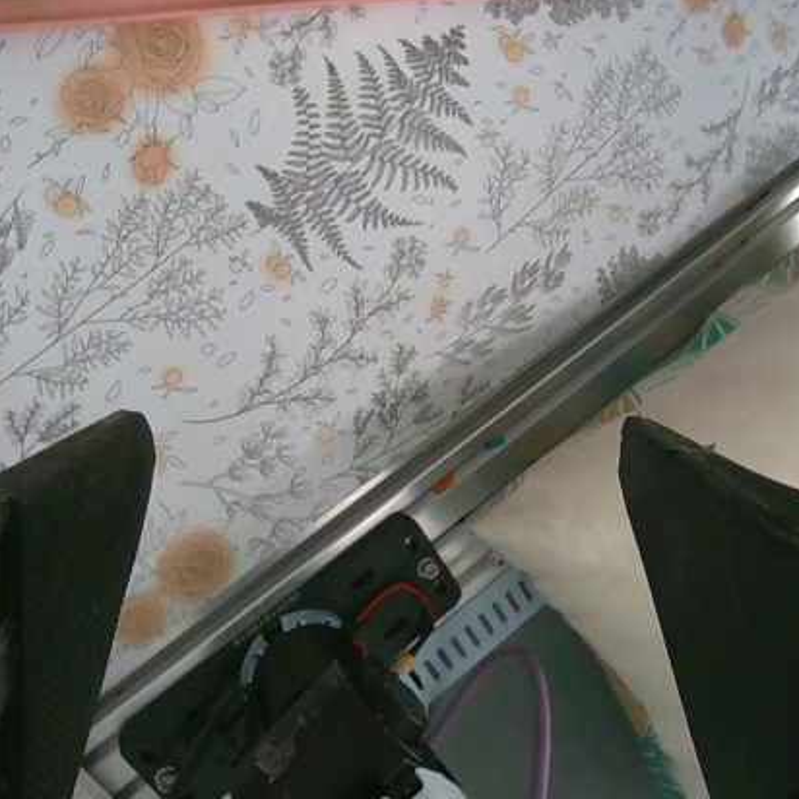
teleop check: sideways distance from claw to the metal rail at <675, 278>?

The TCP must translate sideways to align with the metal rail at <675, 278>, by 19.0 cm right.

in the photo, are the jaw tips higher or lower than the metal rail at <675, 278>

The jaw tips are lower in the photo.

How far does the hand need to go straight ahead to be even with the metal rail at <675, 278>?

To be level with the metal rail at <675, 278>, the gripper must still advance 26.6 cm.

